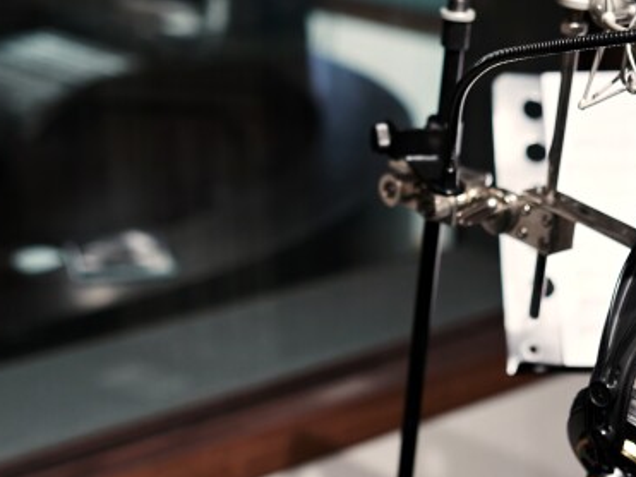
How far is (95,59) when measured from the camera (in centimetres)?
290

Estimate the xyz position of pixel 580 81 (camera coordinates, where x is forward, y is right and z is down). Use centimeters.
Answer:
(115, 23, -14)

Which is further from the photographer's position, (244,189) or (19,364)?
(244,189)

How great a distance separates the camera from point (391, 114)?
6.90ft

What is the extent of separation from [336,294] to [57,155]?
0.96 m

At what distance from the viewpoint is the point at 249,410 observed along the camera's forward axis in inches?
68.2

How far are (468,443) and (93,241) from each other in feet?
3.19

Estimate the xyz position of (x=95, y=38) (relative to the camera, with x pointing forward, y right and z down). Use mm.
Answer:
(2985, -498, -448)

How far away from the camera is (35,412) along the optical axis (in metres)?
1.78

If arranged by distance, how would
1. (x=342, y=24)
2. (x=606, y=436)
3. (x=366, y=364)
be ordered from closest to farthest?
1. (x=606, y=436)
2. (x=366, y=364)
3. (x=342, y=24)

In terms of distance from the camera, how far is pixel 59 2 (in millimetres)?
3171

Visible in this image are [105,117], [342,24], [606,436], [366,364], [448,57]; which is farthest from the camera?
[105,117]

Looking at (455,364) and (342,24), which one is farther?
(342,24)

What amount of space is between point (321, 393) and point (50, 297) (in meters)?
0.76

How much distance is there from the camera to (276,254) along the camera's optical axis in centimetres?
228

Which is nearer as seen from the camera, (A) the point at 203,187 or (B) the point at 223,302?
(B) the point at 223,302

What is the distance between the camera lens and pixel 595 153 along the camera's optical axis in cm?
113

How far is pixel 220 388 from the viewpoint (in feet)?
5.95

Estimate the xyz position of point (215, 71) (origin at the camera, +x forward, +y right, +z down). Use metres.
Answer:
(2.61, -0.20, -0.33)

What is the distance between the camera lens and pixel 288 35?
95.7 inches

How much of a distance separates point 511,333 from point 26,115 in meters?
1.89

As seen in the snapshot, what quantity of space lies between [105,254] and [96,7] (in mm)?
805

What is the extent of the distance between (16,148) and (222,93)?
504 millimetres
